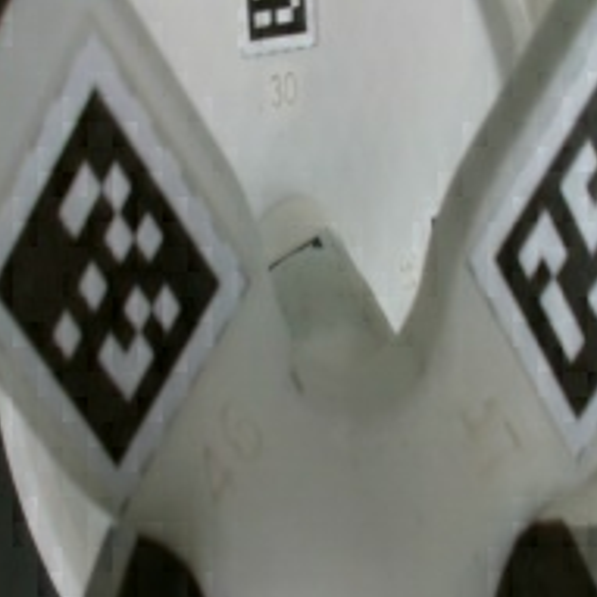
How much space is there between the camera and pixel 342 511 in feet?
0.236

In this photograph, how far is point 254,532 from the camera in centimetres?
7.2

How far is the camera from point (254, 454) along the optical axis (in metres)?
0.069

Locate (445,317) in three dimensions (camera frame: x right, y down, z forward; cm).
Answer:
(2.0, 0.1, 6.5)

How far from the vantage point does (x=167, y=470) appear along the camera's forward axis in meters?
0.068

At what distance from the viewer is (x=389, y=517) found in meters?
0.072

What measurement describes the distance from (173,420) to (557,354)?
52mm

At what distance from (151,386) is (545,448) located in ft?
0.179

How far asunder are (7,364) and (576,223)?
0.072 meters

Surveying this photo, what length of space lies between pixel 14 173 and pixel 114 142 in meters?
0.012

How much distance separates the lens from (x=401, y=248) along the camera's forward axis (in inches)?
7.26

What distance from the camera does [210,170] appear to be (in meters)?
0.062

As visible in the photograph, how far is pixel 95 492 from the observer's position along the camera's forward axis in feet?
0.223

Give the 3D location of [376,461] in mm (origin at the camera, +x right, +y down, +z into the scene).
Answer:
(11, 13, 70)

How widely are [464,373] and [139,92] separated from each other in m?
0.046

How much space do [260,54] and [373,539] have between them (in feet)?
0.395

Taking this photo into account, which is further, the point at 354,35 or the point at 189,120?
the point at 354,35

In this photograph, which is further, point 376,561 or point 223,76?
point 223,76

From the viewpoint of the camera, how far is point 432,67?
176 mm

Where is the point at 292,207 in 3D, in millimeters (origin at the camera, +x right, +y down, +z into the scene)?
(-2, -18, 175)

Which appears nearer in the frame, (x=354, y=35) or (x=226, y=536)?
(x=226, y=536)
